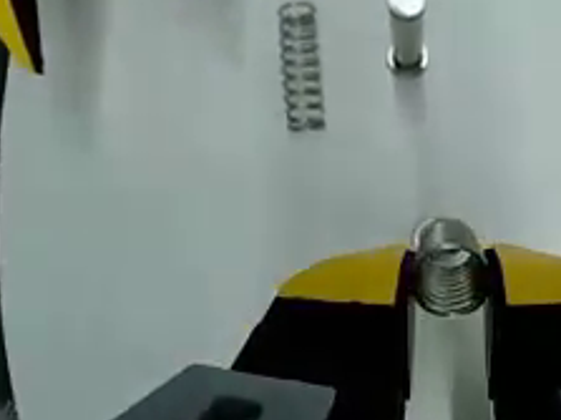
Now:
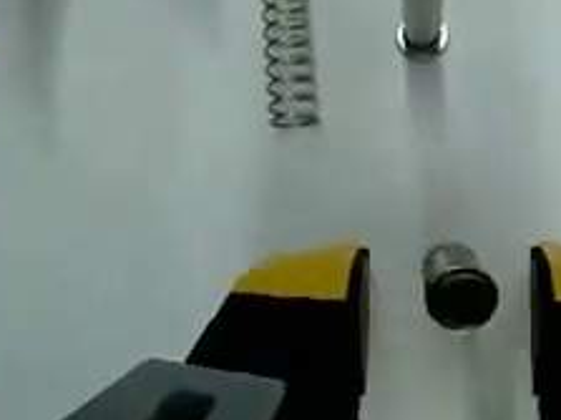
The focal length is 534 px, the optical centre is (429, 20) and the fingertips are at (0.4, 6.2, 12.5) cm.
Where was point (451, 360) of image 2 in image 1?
[434, 331]
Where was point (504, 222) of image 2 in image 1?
[477, 212]
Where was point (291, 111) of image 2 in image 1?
[304, 117]
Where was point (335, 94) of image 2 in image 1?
[337, 103]
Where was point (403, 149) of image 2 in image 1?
[393, 150]
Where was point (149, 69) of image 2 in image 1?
[183, 84]
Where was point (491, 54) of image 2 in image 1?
[469, 70]
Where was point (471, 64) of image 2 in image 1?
[451, 79]
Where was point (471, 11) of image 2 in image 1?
[454, 33]
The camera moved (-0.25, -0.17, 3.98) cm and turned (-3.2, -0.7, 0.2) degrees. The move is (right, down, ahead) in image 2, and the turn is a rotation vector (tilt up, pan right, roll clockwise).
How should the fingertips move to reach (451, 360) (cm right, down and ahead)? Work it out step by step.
In image 1: (434, 331)
Lens distortion: too large to triangulate
Depth by eye ≈ 14.0 cm
Right of the camera ≈ 0.7 cm
Down from the camera ≈ 10.5 cm
From the fingertips = (right, down, depth) - fingertips = (0.7, 10.5, 14.0) - (0.4, 6.2, 12.5) = (0.3, 4.3, 1.5) cm
Between the fingers? no
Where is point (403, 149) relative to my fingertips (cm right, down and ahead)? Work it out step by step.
In image 1: (393, 150)
Lens distortion: small
Without the rotation = (393, 150) rotated by (3.2, 0.7, -0.2) degrees = (400, 119)
Shift in y = 119 - 149 = -30 px
Pixels from centre = 119 - 20 = 99 px
Depth = (focal length * move down - pixels from centre * move ahead) / shift = (534 * (-0.17) - 99 * 3.98) / (-30) = (-90.78 - 394.02) / (-30) = -484.8 / (-30) = 16.2 cm
Right of the camera = (x - centre x) * depth / focal length = (403 - 429) * 16.2 / 534 = -0.8 cm
Down from the camera = (y - centre y) * depth / focal length = (149 - 20) * 16.2 / 534 = 3.9 cm
From the fingertips = (right, down, depth) - fingertips = (-0.8, 3.9, 16.2) - (0.4, 6.2, 12.5) = (-1.2, -2.3, 3.7) cm
Between the fingers? no
